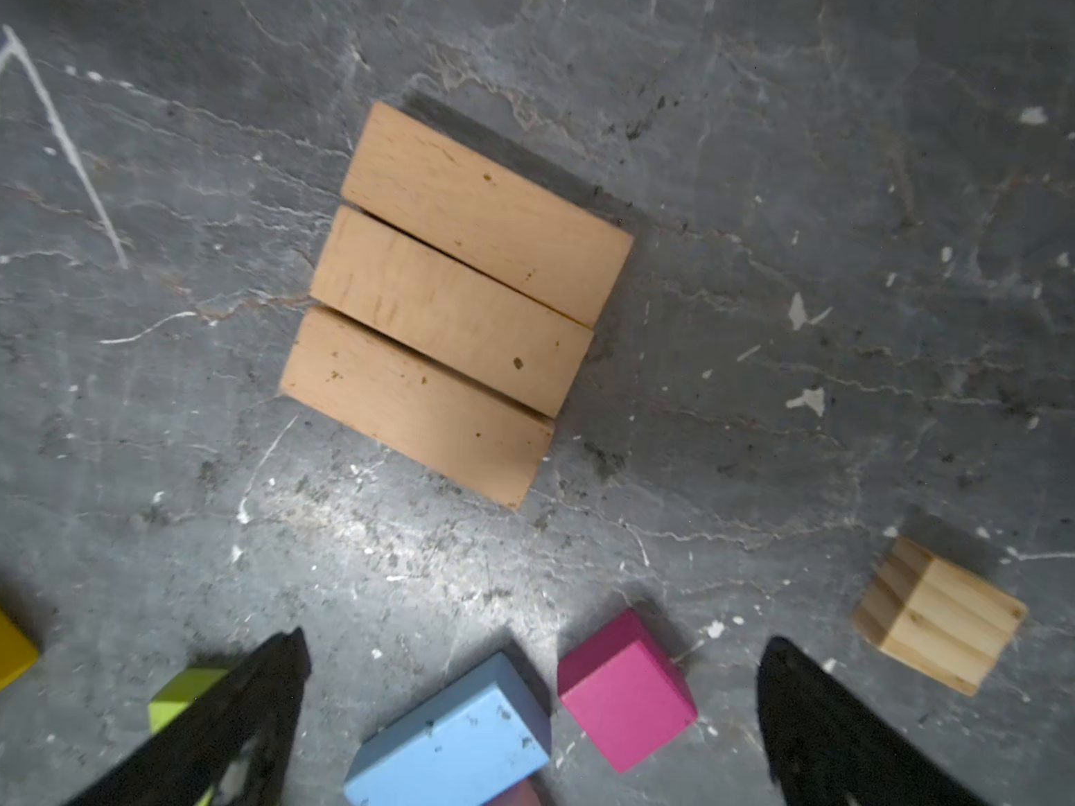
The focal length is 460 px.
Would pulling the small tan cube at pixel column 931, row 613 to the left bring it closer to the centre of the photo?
yes
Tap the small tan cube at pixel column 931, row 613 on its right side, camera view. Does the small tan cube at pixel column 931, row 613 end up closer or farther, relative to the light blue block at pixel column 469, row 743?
closer
